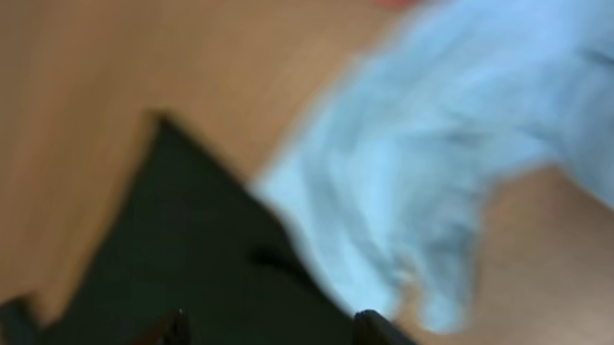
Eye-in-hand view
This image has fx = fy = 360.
**The light blue garment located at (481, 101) sits on which side of the fingers, left or right?**
Right.

**hmm, the black fabric located at (195, 256)... left of my hand or right?**
Left.

**Along the direction of approach, how far does the light blue garment lie ahead of the tips?**
0.123 metres.

